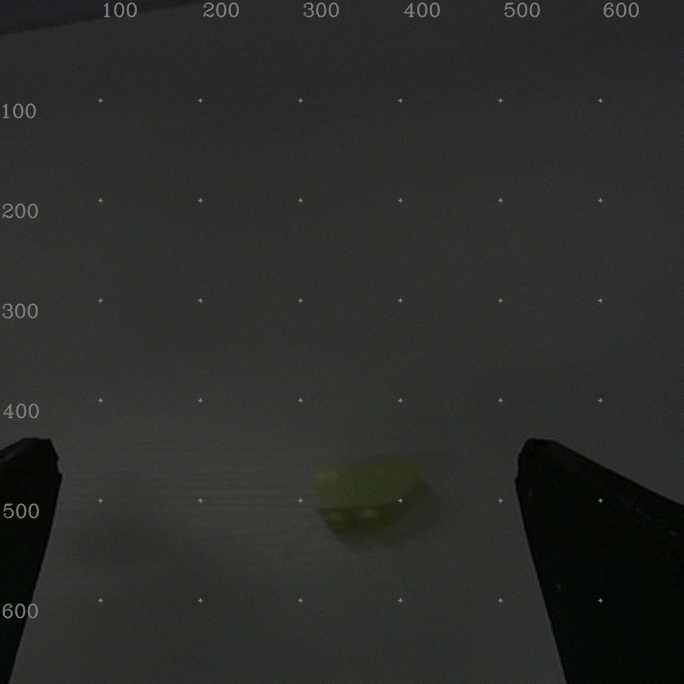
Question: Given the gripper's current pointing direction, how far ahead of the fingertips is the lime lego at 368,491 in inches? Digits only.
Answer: 3.9

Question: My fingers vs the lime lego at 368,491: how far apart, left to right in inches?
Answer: right 1.5

